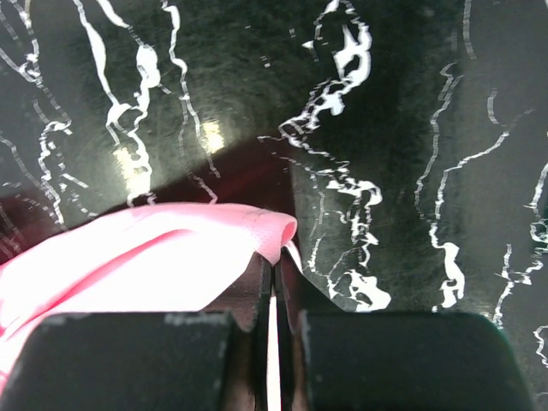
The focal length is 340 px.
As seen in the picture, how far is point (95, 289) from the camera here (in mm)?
242

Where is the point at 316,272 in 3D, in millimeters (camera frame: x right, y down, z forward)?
(26, 43, 226)

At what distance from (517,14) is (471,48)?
0.77 inches

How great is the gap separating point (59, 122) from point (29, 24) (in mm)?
52

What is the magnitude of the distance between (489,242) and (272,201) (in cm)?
12.9

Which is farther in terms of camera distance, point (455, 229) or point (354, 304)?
point (354, 304)

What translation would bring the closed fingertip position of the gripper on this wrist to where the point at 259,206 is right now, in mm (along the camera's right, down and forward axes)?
(-9, -21, 58)

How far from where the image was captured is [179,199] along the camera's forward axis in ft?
0.705

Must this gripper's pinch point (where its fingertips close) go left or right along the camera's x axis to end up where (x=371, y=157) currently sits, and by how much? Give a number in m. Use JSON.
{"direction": "right", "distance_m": 0.052}

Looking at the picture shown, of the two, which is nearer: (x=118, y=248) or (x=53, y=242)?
(x=118, y=248)

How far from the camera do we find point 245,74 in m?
0.171

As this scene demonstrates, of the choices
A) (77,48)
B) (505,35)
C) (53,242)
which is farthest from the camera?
(53,242)

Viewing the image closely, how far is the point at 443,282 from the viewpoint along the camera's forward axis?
0.700ft

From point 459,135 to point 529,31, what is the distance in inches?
1.95

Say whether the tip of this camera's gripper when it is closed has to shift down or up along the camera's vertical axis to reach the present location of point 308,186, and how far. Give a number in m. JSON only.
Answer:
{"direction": "up", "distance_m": 0.033}

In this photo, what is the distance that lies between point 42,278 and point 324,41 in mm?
253

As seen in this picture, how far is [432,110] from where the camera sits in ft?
0.539

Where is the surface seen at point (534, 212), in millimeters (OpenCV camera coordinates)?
(141, 2, 181)

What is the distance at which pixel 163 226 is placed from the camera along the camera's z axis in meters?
0.189

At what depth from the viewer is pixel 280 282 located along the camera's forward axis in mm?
100

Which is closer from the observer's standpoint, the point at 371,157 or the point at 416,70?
the point at 416,70

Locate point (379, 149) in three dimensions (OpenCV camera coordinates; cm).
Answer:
(5.4, -3.2, 17.8)

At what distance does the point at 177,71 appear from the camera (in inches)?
6.89

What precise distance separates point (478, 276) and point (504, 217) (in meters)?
0.043

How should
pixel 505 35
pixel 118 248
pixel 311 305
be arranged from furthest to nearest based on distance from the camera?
pixel 118 248 > pixel 505 35 > pixel 311 305

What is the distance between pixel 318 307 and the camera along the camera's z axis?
0.080 metres

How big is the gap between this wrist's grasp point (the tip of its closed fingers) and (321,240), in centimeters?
7.0
